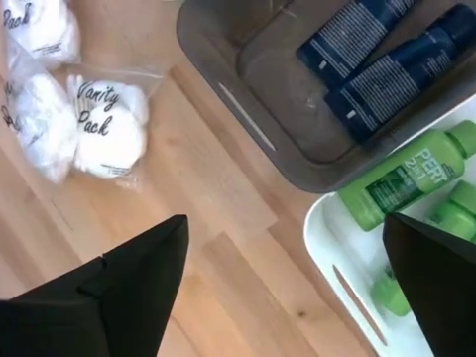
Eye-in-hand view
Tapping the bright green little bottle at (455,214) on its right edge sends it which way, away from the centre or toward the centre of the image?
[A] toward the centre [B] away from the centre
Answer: [A]
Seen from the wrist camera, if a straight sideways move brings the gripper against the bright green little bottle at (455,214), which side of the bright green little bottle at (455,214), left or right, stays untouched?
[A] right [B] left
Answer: [A]
